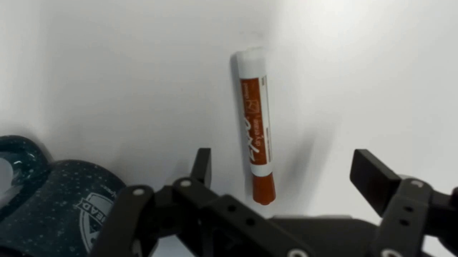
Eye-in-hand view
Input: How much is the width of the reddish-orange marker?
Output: 0.017 m.
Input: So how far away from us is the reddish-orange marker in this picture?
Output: 0.177 m.
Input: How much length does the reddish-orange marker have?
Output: 0.121 m.
